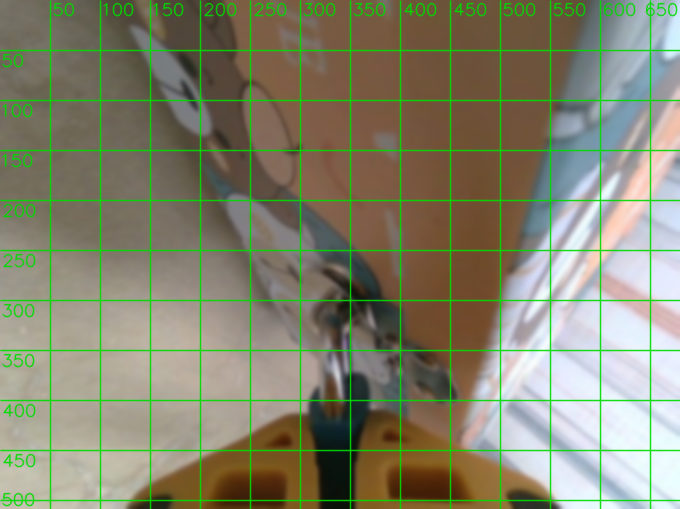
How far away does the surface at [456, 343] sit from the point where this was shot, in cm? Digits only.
8.3
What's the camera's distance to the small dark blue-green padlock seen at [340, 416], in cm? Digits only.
8.3
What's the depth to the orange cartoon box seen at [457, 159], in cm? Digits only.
5.5
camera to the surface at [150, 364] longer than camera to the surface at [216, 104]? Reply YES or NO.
YES
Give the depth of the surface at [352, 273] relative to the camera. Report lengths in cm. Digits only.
9.4
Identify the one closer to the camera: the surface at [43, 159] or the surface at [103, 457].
surface at [43, 159]
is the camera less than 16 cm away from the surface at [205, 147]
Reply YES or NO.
YES
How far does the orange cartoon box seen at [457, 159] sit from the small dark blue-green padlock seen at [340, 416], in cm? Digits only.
5.0
